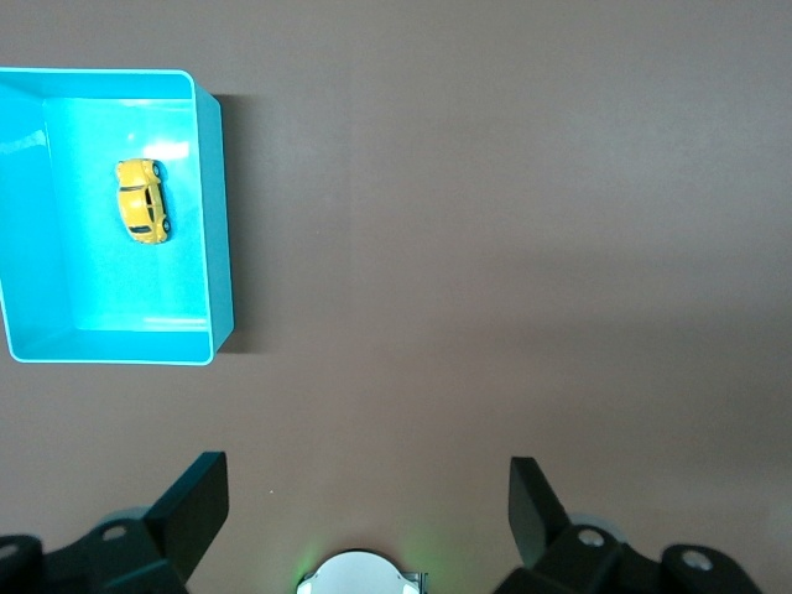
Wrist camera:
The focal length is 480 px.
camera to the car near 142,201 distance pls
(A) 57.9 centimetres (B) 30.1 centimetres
A

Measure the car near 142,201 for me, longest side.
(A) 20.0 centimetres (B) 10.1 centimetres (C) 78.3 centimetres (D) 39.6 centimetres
B

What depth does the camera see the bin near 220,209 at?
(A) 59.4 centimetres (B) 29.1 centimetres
A

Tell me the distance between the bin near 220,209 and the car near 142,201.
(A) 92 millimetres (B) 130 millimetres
A

